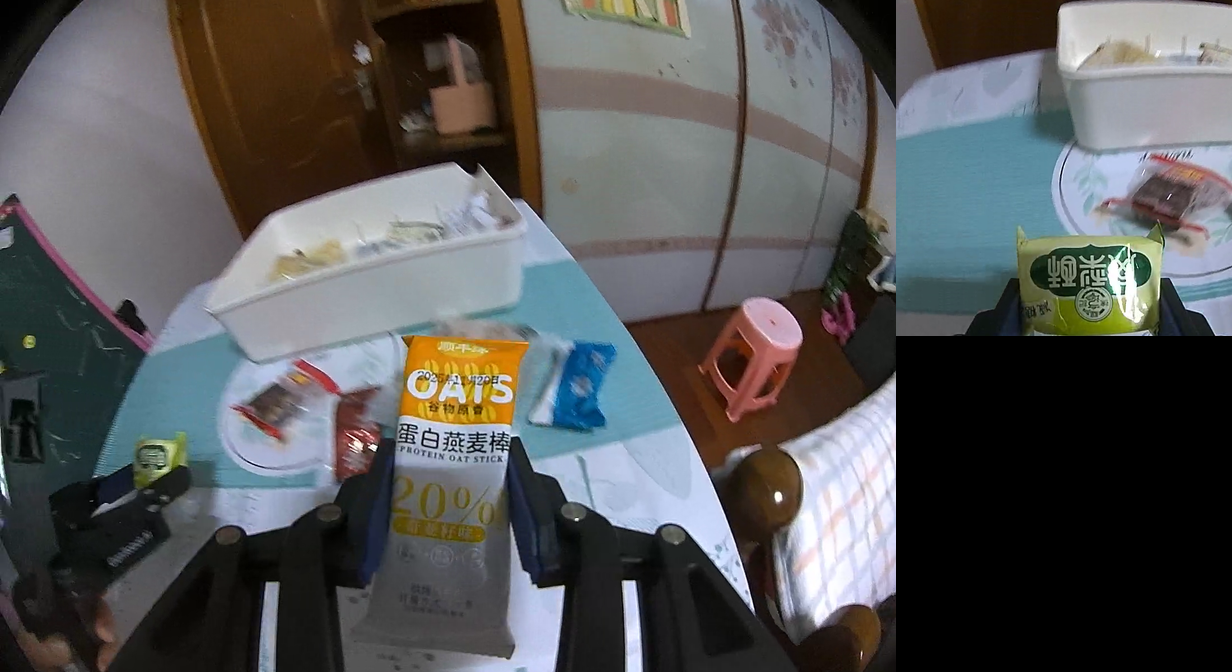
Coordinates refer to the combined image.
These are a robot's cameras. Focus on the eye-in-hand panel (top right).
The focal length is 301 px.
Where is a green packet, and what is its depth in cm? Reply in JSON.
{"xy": [1090, 285], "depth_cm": 9.9}
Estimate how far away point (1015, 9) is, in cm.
116.3
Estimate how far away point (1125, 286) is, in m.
0.10
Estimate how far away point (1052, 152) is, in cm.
27.8
